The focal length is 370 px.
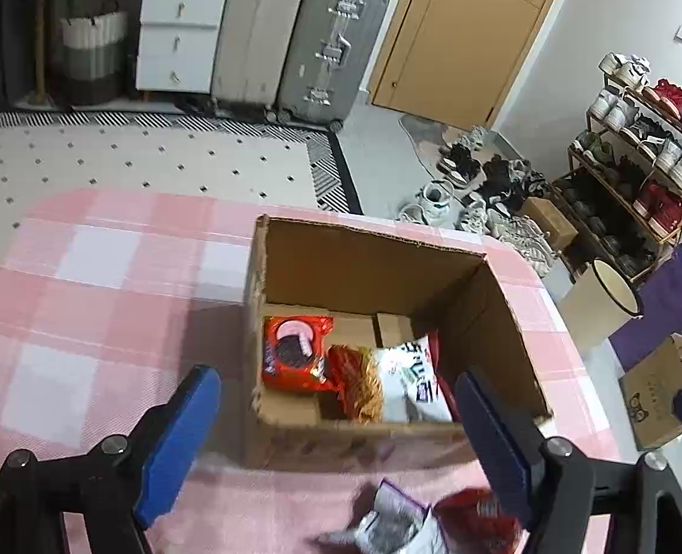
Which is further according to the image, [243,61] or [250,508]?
[243,61]

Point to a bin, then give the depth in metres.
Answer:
[598,304], 1.164 metres

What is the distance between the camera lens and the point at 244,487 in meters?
0.257

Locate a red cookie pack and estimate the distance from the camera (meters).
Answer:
(293, 353), 0.323 meters

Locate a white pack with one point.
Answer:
[411,380]

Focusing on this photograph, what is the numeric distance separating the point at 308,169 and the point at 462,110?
5.351ft

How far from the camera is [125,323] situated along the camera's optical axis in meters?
0.313

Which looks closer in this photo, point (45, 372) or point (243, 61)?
point (45, 372)

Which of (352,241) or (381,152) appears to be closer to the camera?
(352,241)

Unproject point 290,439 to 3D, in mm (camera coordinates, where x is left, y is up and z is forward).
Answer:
(31, -101, 214)

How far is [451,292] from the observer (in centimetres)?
39.8

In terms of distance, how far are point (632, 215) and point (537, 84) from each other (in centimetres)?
144.7

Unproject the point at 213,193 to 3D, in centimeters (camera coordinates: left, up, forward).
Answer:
(53.2, 34.9, 146.1)

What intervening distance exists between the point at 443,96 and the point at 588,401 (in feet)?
8.661

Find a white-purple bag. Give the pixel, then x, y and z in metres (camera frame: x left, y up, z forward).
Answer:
(399, 540), at (-0.043, -0.194, 0.219)

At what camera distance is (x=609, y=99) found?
144.7 cm

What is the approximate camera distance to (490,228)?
5.890 feet

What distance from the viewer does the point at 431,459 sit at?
28.1 centimetres

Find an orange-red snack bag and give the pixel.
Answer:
(357,385)

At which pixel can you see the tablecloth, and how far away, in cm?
(96,304), 31.3 cm

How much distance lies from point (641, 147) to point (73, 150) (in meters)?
2.768

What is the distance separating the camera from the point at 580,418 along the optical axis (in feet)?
1.336

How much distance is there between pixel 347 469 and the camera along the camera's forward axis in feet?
0.916
